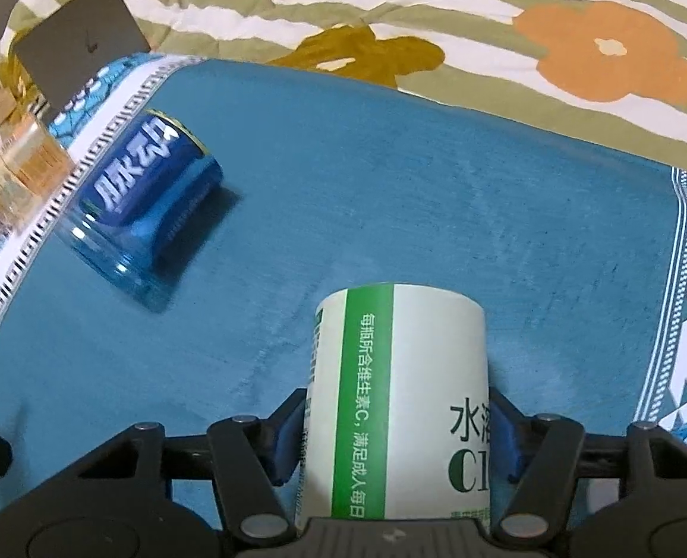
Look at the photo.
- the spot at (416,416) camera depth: 98 millimetres
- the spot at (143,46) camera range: 767 millimetres
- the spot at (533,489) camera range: 63 millimetres
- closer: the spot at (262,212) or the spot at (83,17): the spot at (262,212)
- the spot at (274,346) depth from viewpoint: 206 millimetres
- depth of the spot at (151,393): 211 millimetres
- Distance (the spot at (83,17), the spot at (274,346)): 790 millimetres
